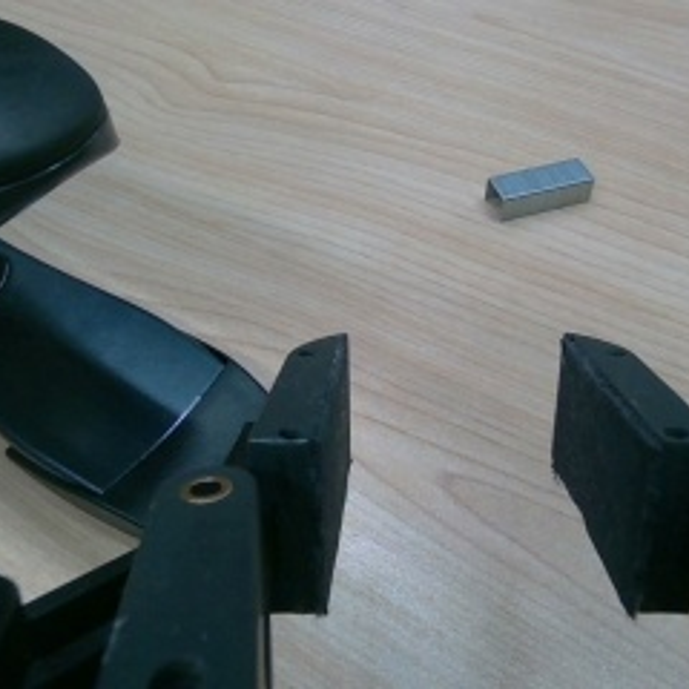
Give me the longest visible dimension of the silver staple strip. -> Around 4 centimeters, longest side.
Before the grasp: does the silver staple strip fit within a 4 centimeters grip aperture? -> Yep
